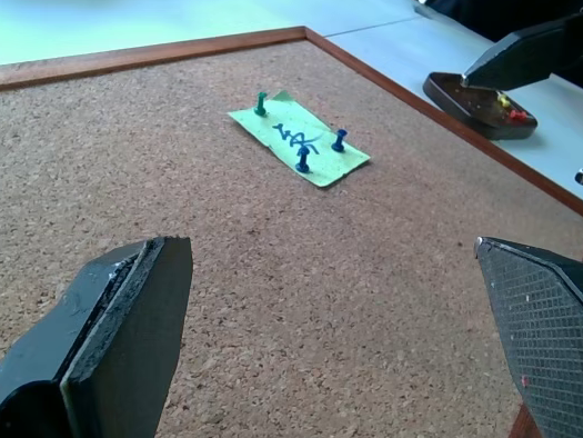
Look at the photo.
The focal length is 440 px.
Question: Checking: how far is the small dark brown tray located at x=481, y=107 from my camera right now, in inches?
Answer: 15.0

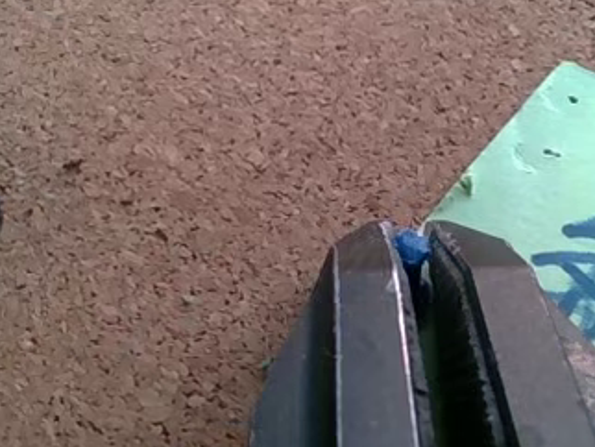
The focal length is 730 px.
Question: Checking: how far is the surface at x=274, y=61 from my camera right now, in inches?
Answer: 5.2

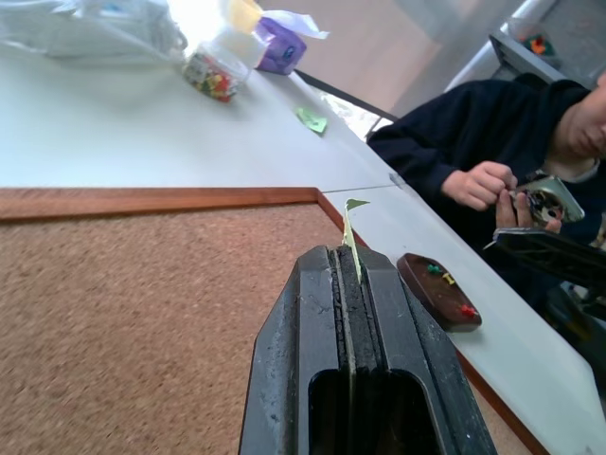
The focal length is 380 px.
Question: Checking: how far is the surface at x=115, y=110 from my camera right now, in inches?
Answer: 10.5

